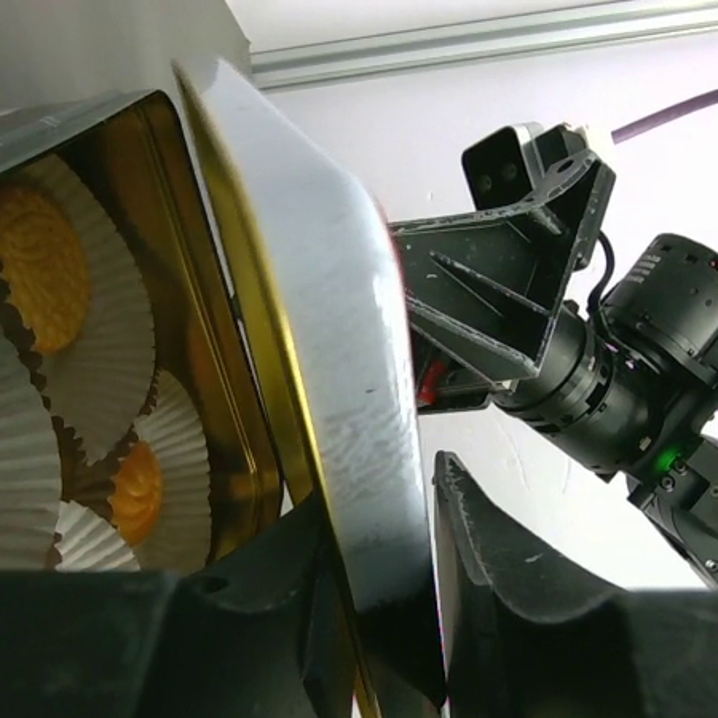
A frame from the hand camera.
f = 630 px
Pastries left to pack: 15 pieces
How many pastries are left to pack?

There are 15 pieces left to pack.

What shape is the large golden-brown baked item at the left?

Round

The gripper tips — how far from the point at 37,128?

It's 0.110 m.

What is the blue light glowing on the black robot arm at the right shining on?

The glowing light is green, not blue.

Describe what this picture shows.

A dark gripper holds the edge of a metallic, gold-lined lid beside an open container of round golden pastries in white paper cups, with a black robot arm at the right.

